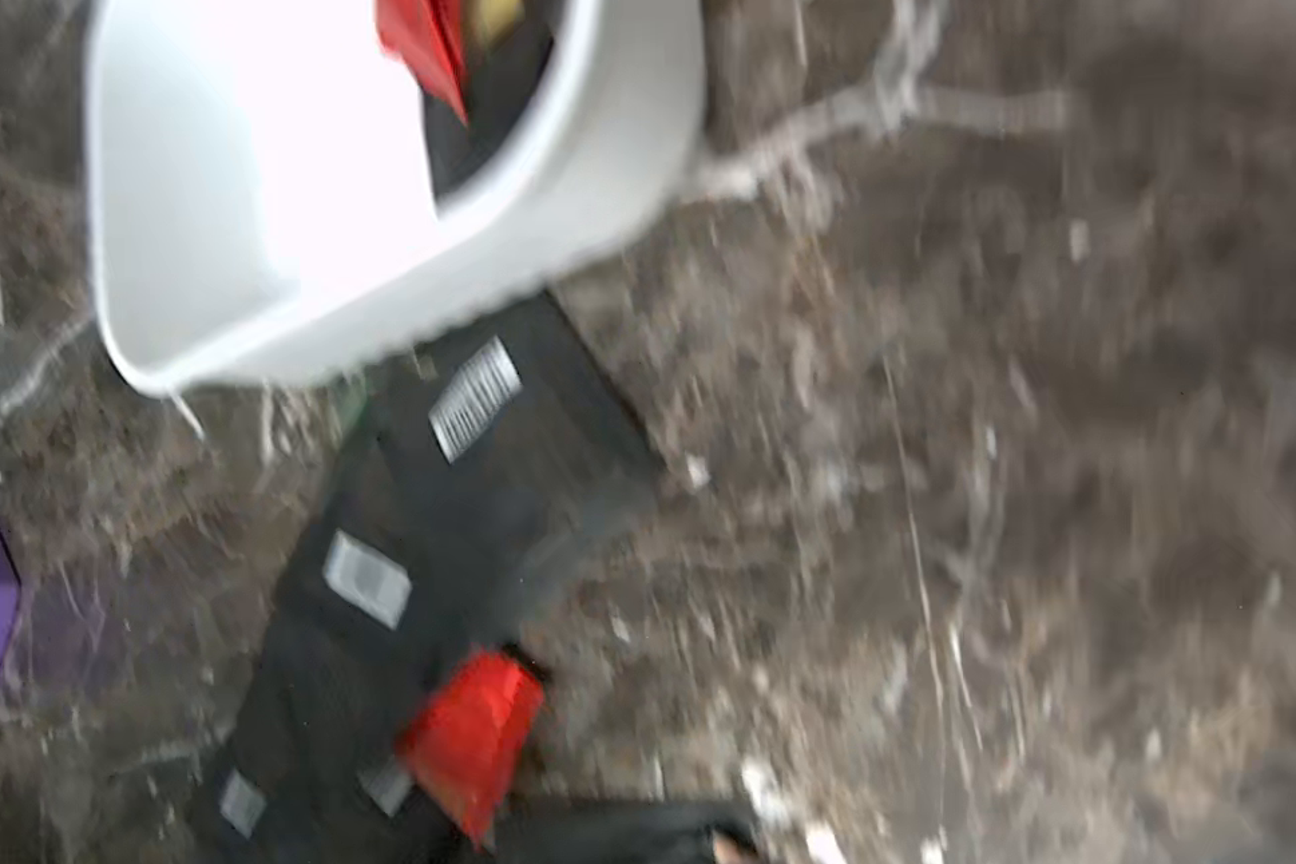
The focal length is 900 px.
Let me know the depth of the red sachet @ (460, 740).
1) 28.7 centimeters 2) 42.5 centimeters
1)
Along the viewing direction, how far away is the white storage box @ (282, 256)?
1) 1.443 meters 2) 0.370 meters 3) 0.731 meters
2)
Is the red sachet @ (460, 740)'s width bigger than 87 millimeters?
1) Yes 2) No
2)
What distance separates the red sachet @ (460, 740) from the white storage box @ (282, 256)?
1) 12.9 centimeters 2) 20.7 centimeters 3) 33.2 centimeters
2)
